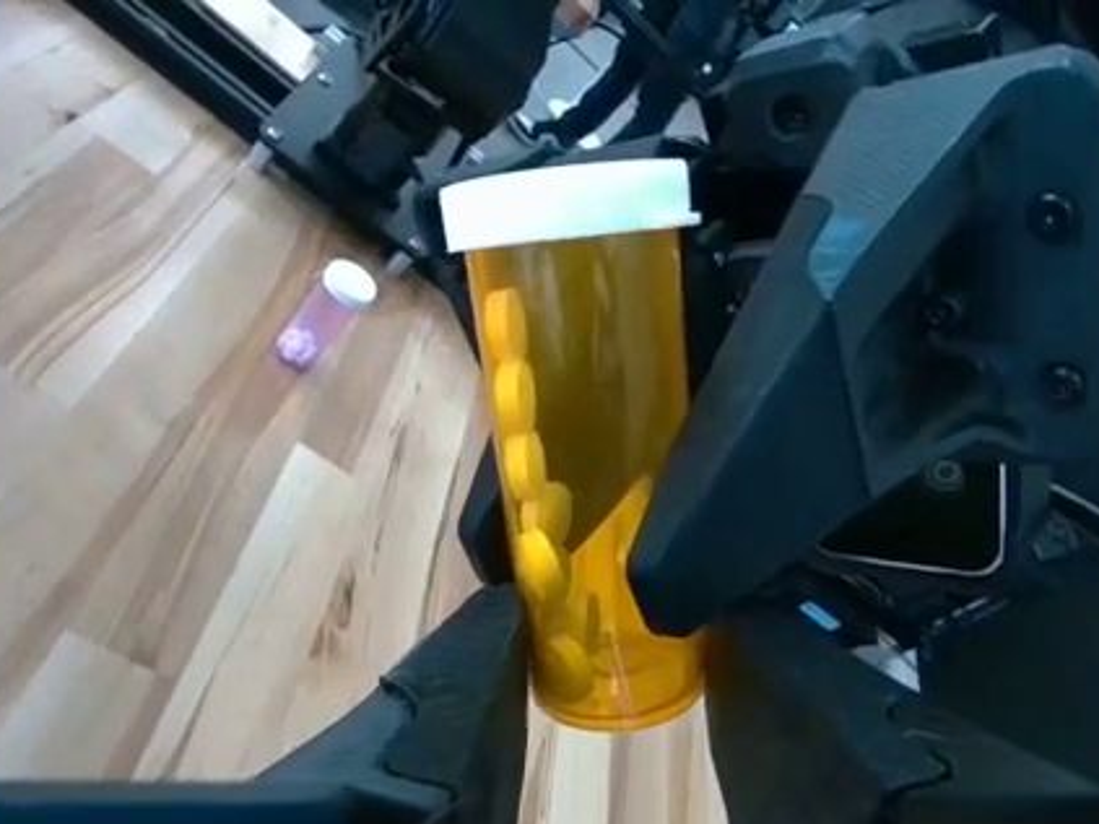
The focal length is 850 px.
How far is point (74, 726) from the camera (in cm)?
28.1
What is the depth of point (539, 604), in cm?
9.7
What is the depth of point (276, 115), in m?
0.521
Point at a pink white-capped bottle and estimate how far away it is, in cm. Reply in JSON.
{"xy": [346, 289], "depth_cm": 41.6}
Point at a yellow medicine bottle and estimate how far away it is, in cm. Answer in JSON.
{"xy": [559, 232], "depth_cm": 8.7}
